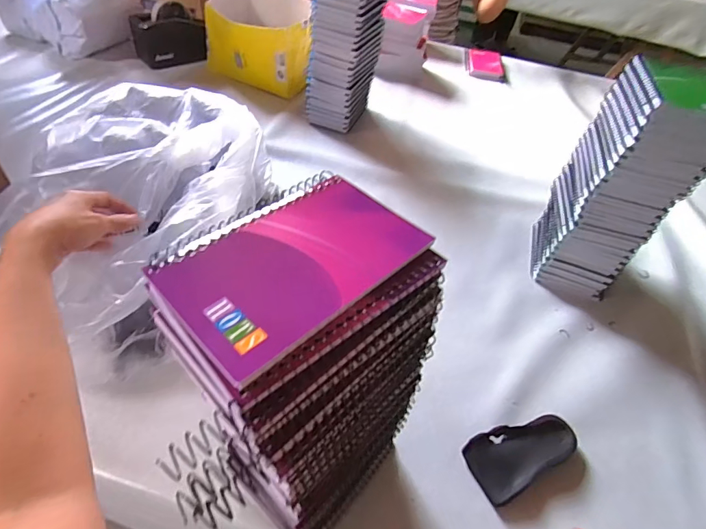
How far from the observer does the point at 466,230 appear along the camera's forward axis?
2.151ft

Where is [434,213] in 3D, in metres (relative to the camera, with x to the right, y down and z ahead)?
(0.130, -0.083, 0.673)

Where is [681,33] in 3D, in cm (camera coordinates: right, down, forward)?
(141.6, -99.6, 180.9)

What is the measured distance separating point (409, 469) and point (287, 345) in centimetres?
30.5

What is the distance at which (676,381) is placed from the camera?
50.7 cm

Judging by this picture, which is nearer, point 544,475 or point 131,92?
point 544,475

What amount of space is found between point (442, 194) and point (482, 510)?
1.490 feet

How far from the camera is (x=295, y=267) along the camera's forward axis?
21.5 centimetres

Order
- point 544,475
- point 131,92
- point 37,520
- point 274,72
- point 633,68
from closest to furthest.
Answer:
point 37,520, point 544,475, point 633,68, point 131,92, point 274,72

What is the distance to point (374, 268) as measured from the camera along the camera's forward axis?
0.708ft

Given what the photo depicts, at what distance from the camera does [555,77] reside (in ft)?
3.572

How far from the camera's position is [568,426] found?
1.512ft

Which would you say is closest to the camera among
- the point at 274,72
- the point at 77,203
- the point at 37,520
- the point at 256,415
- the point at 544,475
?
the point at 256,415

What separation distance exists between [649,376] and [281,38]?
80.0 cm

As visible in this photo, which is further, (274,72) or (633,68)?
(274,72)

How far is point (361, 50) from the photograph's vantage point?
727mm

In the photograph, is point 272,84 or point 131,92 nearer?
point 131,92

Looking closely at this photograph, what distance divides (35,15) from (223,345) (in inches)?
41.20

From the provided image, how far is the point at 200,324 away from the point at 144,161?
374 millimetres

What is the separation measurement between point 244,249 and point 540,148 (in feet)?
2.163

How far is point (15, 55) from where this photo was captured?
0.855 meters

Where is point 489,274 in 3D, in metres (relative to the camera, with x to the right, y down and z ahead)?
(0.197, 0.013, 0.615)

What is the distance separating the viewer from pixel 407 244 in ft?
0.751
